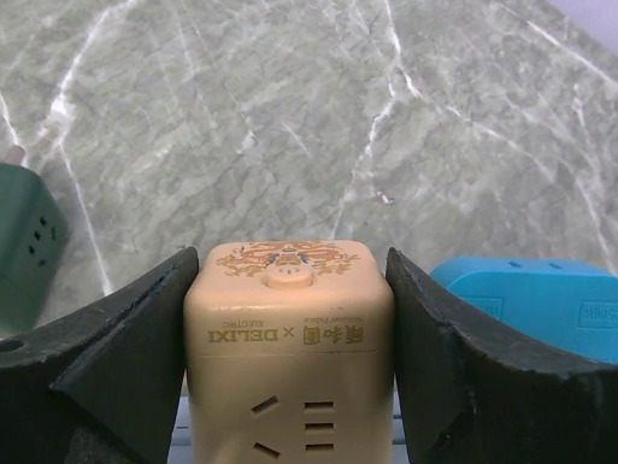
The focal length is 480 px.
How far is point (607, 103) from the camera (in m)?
0.36
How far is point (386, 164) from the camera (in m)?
0.29
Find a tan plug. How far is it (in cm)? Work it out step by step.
Location: (289, 318)
Endpoints: (188, 366), (391, 362)
Size in the image = √((391 - 188)² + (366 - 362)²) = 203 px
Physical size ≈ 5.0 cm
Distance from the camera = focal length · physical size / size in the image = 480 · 5.0 / 203 = 11.8 cm
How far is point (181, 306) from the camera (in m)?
0.13
